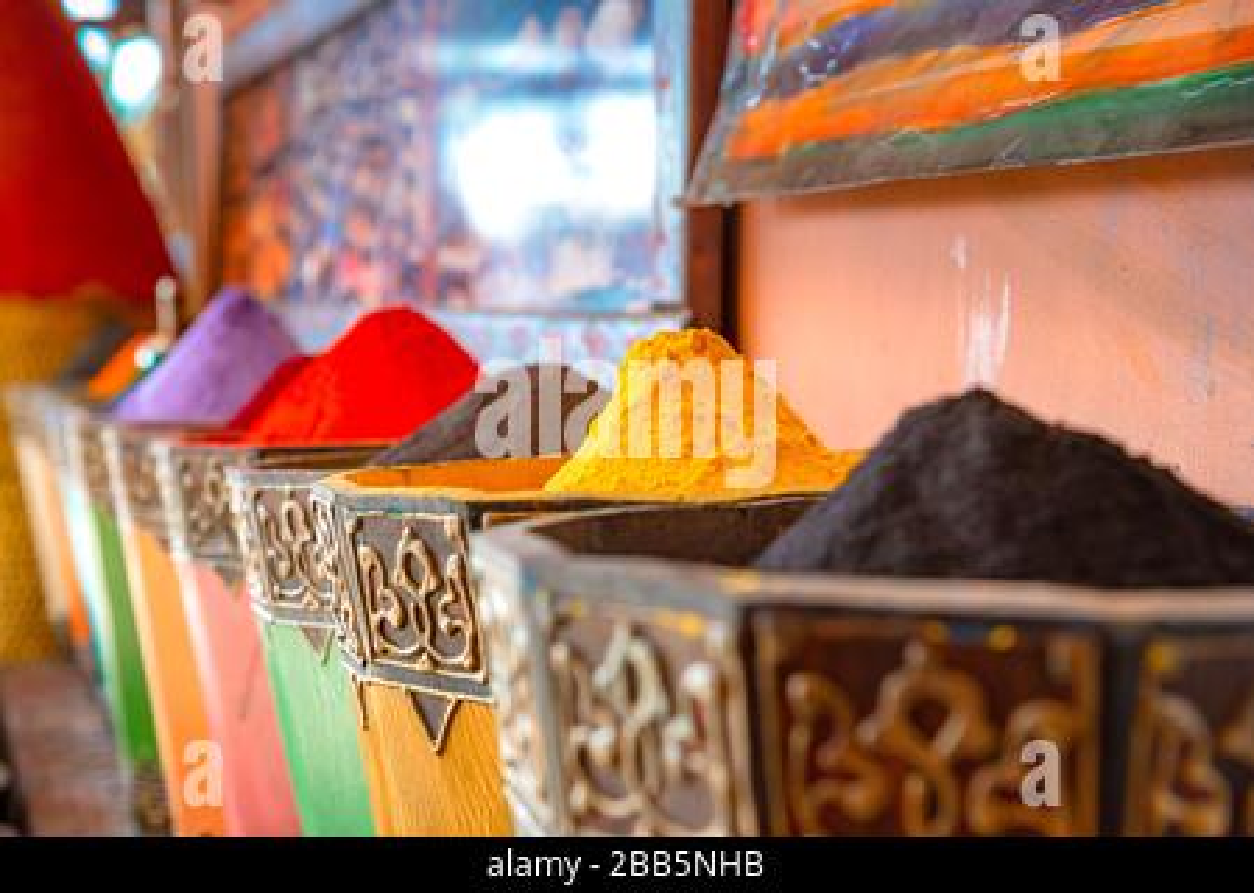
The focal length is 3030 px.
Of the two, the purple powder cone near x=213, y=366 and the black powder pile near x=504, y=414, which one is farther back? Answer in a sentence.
Of the purple powder cone near x=213, y=366 and the black powder pile near x=504, y=414, the more remote from the camera is the purple powder cone.

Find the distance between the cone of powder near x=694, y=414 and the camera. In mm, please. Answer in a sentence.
In this image, the depth of the cone of powder near x=694, y=414 is roughly 2906 mm.

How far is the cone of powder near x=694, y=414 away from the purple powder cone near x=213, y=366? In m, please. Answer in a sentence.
A straight line from the cone of powder near x=694, y=414 to the purple powder cone near x=213, y=366 would be 1.628 m long.

